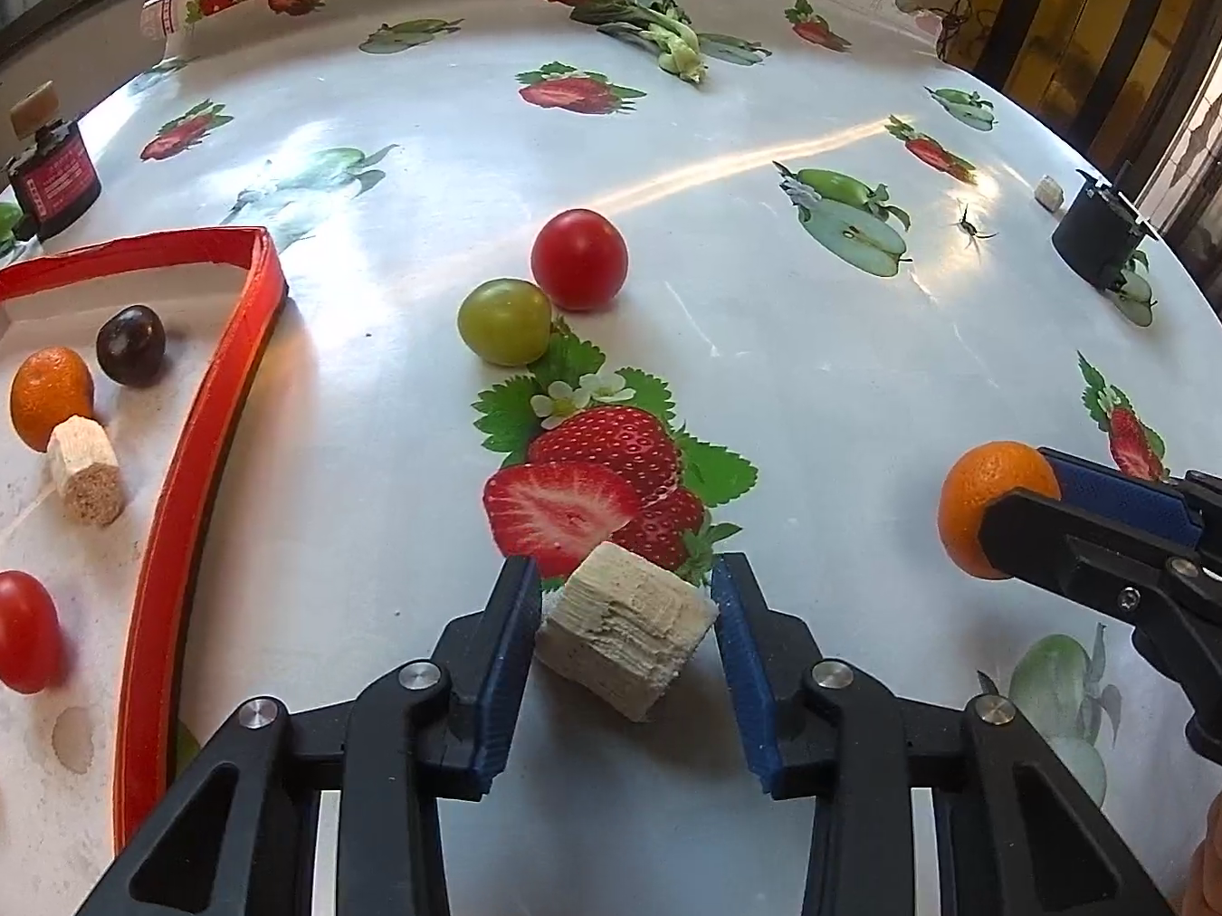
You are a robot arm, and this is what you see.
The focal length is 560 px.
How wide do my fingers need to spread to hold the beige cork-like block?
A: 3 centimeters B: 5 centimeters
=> A
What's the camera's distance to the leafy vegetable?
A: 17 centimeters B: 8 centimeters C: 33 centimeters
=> C
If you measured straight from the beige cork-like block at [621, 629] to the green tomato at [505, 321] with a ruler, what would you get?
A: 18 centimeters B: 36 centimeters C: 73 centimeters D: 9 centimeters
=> D
